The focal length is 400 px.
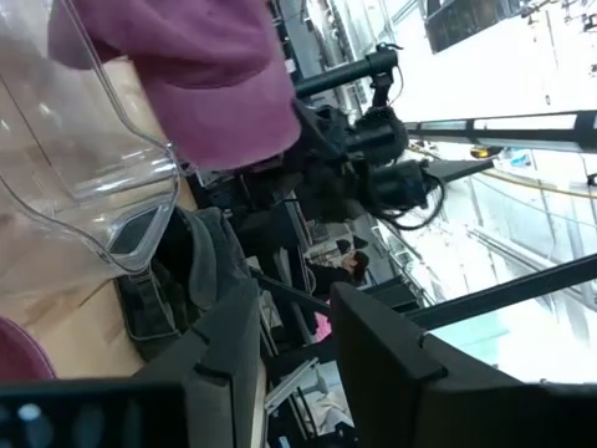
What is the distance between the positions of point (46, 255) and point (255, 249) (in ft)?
2.640

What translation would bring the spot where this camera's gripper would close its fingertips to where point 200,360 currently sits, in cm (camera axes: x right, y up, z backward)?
(-1.6, -0.1, 4.8)

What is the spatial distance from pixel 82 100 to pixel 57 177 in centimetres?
9.3

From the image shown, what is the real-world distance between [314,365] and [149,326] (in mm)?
510

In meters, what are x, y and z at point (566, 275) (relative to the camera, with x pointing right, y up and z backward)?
(0.458, -0.089, -0.727)

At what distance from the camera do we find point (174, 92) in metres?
0.356

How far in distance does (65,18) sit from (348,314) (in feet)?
1.170

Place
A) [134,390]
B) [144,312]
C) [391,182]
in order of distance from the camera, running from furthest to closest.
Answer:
1. [391,182]
2. [144,312]
3. [134,390]

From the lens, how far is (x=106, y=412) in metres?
0.034

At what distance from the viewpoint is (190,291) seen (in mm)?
417

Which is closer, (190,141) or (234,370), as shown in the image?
(234,370)

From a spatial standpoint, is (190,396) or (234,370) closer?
(190,396)

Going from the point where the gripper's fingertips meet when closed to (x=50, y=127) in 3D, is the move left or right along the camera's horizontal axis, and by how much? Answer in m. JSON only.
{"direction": "left", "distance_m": 0.180}

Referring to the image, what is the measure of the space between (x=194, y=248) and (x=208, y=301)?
63mm

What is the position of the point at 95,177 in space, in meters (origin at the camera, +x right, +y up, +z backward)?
(-0.165, 0.038, -0.312)

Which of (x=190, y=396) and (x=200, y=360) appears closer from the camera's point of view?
(x=190, y=396)

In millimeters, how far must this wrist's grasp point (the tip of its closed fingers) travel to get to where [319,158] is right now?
404

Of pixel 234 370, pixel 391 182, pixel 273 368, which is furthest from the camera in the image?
pixel 273 368

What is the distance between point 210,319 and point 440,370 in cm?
4.2

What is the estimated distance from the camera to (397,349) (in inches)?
2.78

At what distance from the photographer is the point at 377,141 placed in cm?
46.7

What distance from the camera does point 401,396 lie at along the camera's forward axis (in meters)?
0.068

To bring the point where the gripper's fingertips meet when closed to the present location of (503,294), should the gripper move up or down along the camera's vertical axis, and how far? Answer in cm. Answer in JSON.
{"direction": "down", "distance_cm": 10.4}

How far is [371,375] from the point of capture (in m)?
0.080

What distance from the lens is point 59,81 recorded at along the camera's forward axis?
30.3 cm

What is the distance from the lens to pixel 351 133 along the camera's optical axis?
0.478 meters

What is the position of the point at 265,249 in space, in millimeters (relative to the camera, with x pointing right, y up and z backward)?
(-87, -66, -1040)
